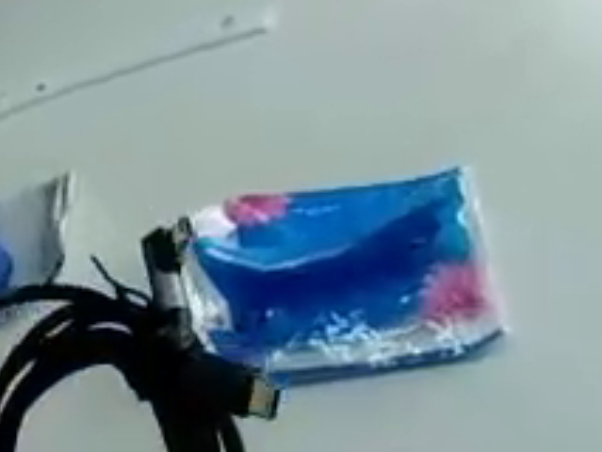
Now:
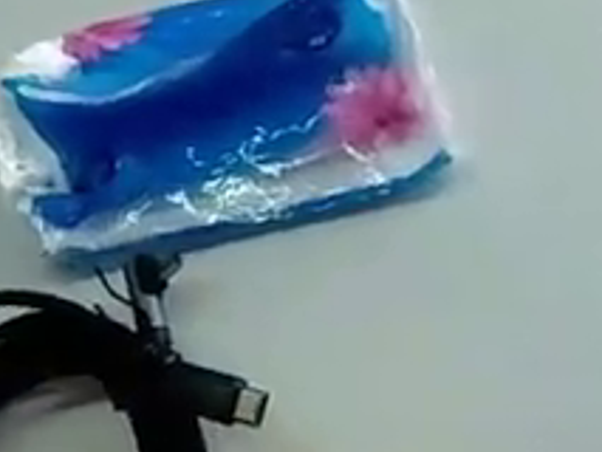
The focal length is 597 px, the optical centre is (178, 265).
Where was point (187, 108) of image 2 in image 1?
[326, 282]
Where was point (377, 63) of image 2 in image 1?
[458, 261]
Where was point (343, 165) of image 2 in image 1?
[427, 333]
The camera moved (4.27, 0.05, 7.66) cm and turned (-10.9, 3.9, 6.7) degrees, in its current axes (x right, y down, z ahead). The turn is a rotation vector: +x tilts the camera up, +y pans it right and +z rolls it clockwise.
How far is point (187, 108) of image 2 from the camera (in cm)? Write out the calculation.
Match in image 1: (326, 282)
Lens distortion: small
Without the rotation = (326, 282) rotated by (10.9, -3.9, -6.7) degrees = (280, 153)
Shift in x = 280 - 187 = 93 px
Pixels from centre = 280 - 178 = 102 px
Depth = (focal length * move right - pixels from centre * move ahead) / shift = (597 * 4.27 - 102 * 7.66) / 93 = (2549.19 - 781.32) / 93 = 1767.87 / 93 = 19.0 cm
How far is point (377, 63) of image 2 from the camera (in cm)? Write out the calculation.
Match in image 1: (458, 261)
Lens distortion: too large to triangulate
Estimated depth ~ 16.9 cm
